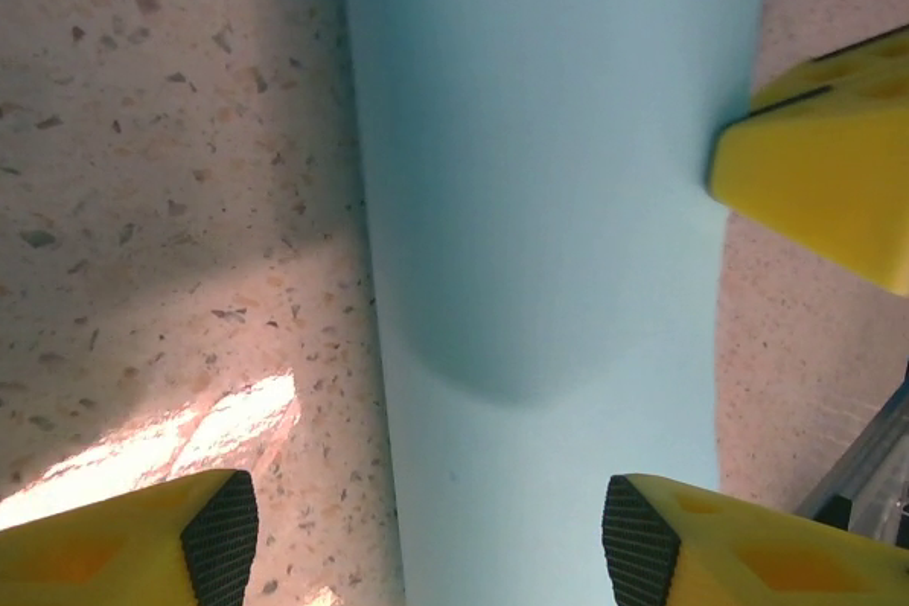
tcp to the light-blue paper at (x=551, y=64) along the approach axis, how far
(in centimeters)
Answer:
4.2 cm along the approach axis.
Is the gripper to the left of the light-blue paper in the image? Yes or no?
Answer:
Yes
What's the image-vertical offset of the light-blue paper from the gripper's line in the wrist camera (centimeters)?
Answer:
6.0 cm up relative to the gripper axis.
